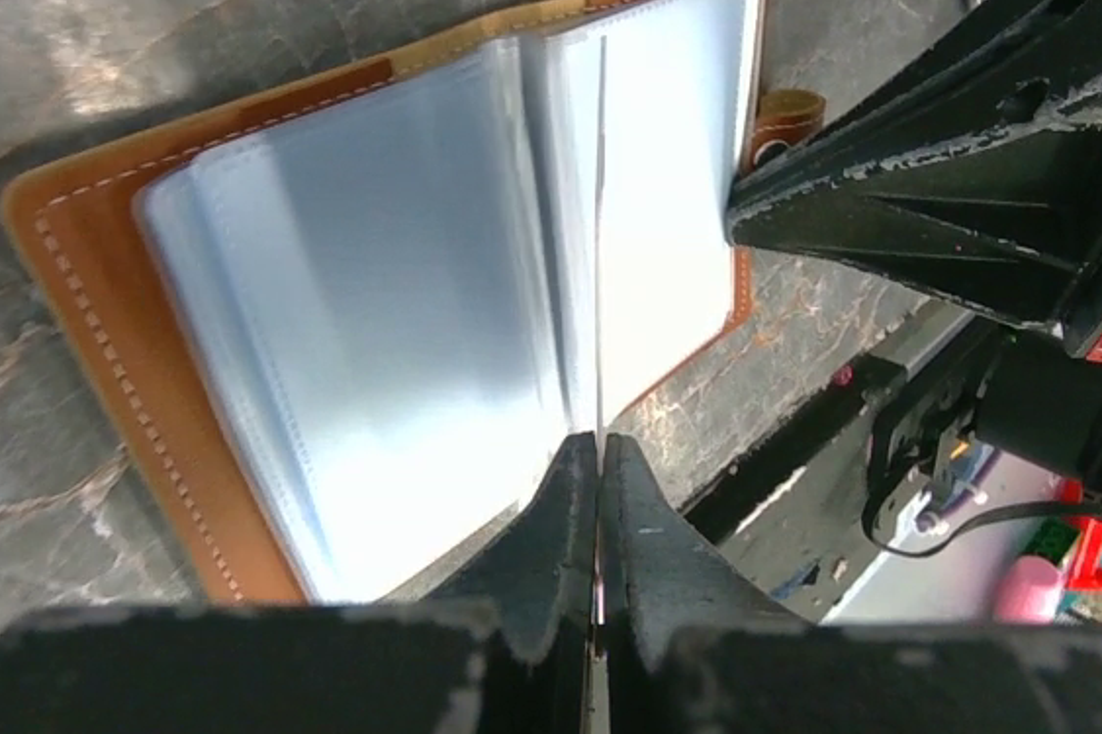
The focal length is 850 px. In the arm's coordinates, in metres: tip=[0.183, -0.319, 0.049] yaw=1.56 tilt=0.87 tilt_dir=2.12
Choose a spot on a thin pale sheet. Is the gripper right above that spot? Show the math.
Thin pale sheet: pixel (599, 271)
Going straight down, the gripper lands at: (466, 381)
Gap right in the image ≈ 0.038 m
Gap up in the image ≈ 0.014 m
Image right, in the arm's axes = (cos(yaw), sin(yaw)) = (cos(1.56), sin(1.56)) = (0.011, 1.000)
Image up, in the arm's axes = (-sin(yaw), cos(yaw)) = (-1.000, 0.011)
Move = gap right × image right + gap up × image up = 0.038 × (0.011, 1.000) + 0.014 × (-1.000, 0.011) = (-0.014, 0.038) m
New position = tip + move = (0.183, -0.319) + (-0.014, 0.038) = (0.169, -0.281) m
Length of the move = √((-0.014)² + 0.038²) = 0.040 m
Lined up (within 0.02 m)? 0.040 ≥ 0.02, so no
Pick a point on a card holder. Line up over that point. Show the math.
Card holder: pixel (65, 253)
Going straight down, the gripper lands at: (466, 381)
Gap right in the image ≈ -0.062 m
Gap up in the image ≈ 0.045 m
Image right, in the arm's axes = (cos(yaw), sin(yaw)) = (cos(1.56), sin(1.56)) = (0.011, 1.000)
Image up, in the arm's axes = (-sin(yaw), cos(yaw)) = (-1.000, 0.011)
Move = gap right × image right + gap up × image up = -0.062 × (0.011, 1.000) + 0.045 × (-1.000, 0.011) = (-0.046, -0.062) m
New position = tip + move = (0.183, -0.319) + (-0.046, -0.062) = (0.137, -0.381) m
Length of the move = √((-0.046)² + (-0.062)²) = 0.077 m
Lined up before the move (within 0.02 m)? 0.077 ≥ 0.02, so no
